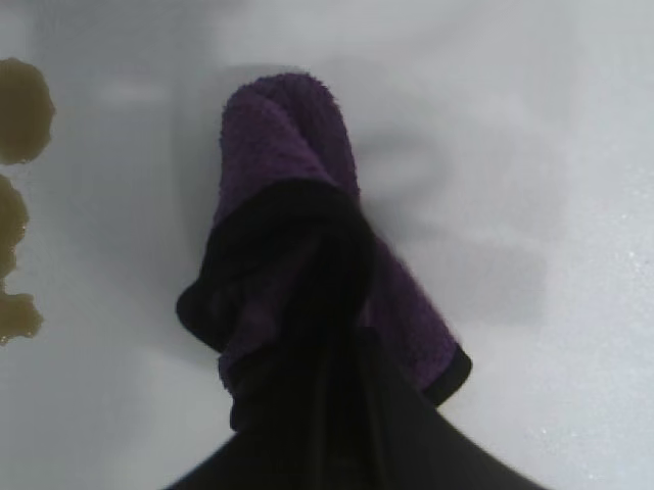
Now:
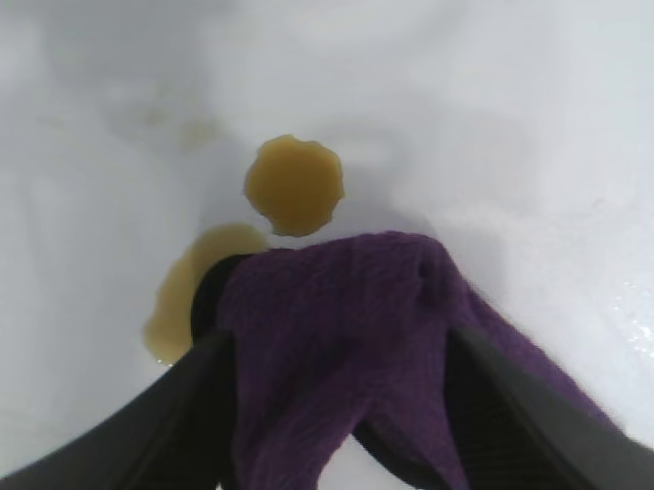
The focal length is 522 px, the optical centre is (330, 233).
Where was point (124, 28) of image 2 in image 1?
out of view
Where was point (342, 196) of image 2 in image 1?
[57, 112]
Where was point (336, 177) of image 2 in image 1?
[45, 92]
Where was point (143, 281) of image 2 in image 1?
out of view
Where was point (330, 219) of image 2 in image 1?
[51, 139]
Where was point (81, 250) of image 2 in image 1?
out of view
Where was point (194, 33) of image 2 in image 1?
out of view
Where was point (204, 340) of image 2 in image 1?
on the gripper
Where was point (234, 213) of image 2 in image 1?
out of view
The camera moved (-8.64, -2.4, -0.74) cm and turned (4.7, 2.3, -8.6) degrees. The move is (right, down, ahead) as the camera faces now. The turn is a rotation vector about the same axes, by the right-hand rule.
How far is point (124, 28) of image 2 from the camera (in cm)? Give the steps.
In image 1: out of view, so can't triangulate
Depth by eye ≈ 16.8 cm
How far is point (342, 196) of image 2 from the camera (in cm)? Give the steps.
In image 1: (57, 112)
Lens distortion: small
With the camera's turn undone = (57, 112) rotated by (-4.7, -2.3, 8.6) degrees = (53, 113)
Parallax in x = 53 - 342 = -289 px
Pixels from centre = 53 - 330 = -277 px
Depth = (focal length · move right - pixels from centre · move ahead) / parallax = (522 · (-8.64) - (-277) · (-0.74)) / (-289) = (-4510.08 - 204.98) / (-289) = -4715.06 / (-289) = 16.3 cm
